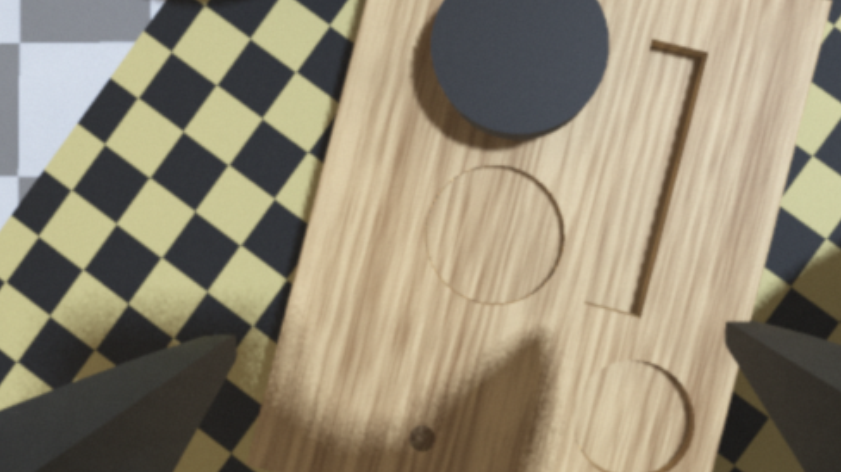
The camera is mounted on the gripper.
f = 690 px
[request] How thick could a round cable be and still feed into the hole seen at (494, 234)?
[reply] 4.3 cm
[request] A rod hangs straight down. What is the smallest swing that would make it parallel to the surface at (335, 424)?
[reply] 90 degrees
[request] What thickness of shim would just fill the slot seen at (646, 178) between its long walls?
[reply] 1.8 cm
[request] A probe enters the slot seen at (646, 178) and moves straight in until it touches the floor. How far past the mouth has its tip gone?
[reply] 0.7 cm
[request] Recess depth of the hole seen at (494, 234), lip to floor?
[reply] 0.4 cm
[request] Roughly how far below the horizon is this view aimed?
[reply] 82 degrees
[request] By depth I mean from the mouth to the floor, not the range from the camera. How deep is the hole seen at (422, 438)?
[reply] 0.5 cm
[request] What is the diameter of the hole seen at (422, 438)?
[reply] 0.8 cm
